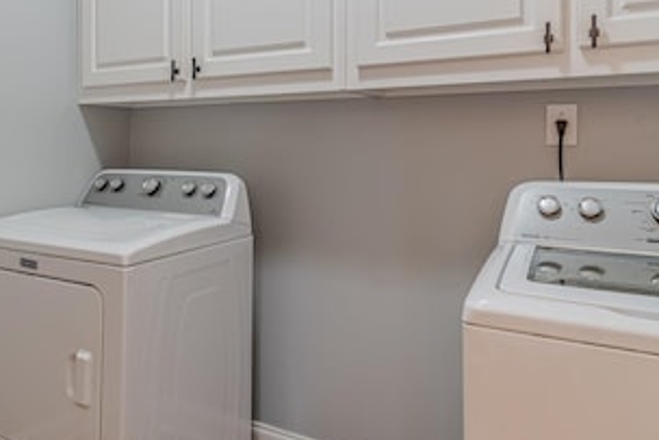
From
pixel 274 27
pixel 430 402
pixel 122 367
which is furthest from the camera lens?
pixel 430 402

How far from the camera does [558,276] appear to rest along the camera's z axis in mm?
1194

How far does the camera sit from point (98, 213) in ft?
6.01

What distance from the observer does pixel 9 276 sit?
1.45 m

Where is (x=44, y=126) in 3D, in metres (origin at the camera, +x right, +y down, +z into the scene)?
(-1.05, -0.34, 1.83)

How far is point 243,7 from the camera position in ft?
5.33

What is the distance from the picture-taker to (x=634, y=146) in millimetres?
1633

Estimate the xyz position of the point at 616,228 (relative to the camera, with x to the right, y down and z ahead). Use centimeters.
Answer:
(65, 1, 144)

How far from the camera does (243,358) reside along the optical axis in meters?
1.89

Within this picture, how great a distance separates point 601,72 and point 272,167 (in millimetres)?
1088

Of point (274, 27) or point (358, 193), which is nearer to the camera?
point (274, 27)

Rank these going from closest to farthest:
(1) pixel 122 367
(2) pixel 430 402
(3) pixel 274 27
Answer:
(1) pixel 122 367
(3) pixel 274 27
(2) pixel 430 402

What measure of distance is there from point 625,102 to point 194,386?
1441 mm

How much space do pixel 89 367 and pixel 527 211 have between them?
1185 mm

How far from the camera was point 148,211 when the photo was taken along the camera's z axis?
6.23 ft

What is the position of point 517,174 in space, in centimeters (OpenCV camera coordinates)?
(53, -14, 173)

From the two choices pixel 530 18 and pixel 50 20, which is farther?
pixel 50 20

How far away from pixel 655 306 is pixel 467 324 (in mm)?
297

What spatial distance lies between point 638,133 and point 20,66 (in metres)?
1.91

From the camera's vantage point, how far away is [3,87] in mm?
1660

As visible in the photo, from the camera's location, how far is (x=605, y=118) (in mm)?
1652

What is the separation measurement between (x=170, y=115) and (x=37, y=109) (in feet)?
1.82

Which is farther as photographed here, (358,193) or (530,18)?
(358,193)
